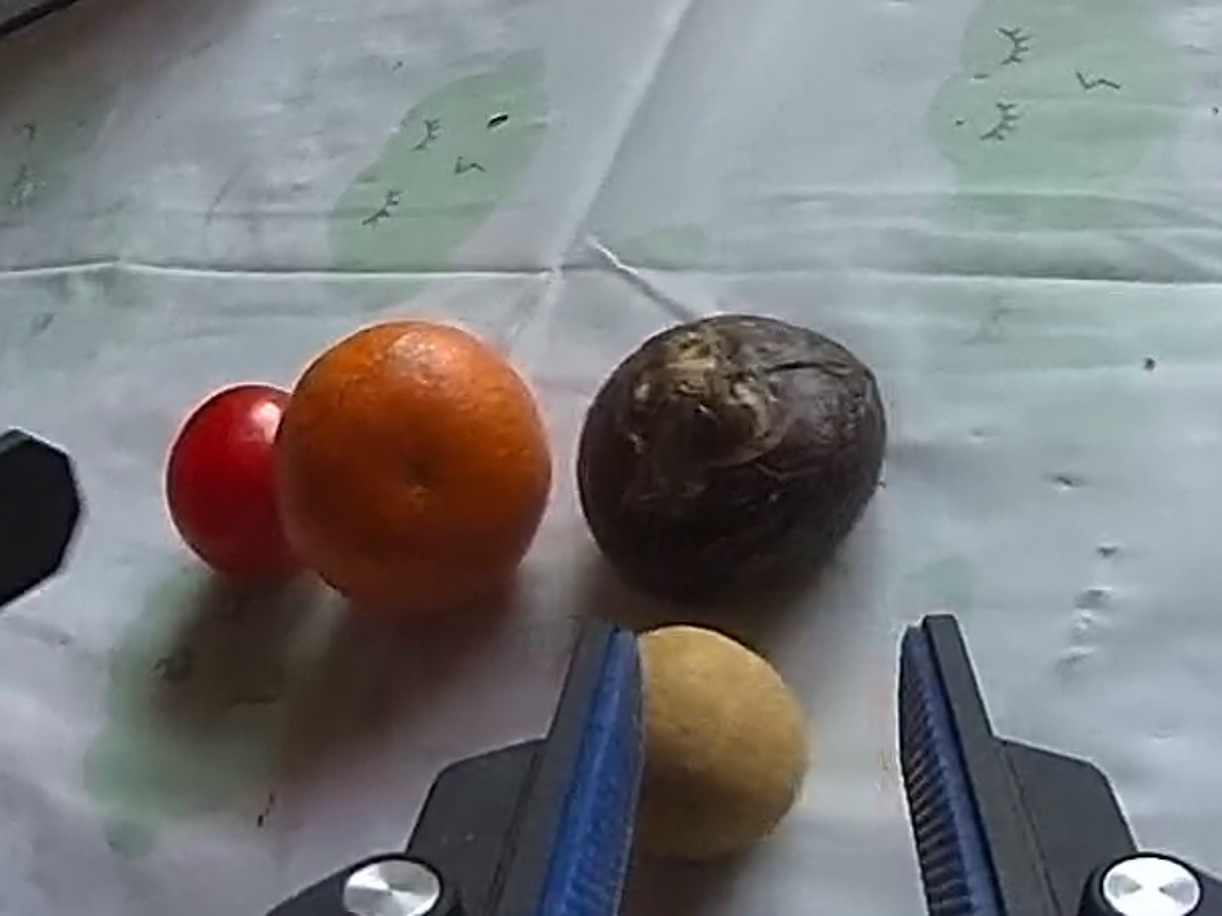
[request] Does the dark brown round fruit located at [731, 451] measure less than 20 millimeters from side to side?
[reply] No
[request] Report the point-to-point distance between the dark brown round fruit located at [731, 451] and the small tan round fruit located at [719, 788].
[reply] 43 millimeters
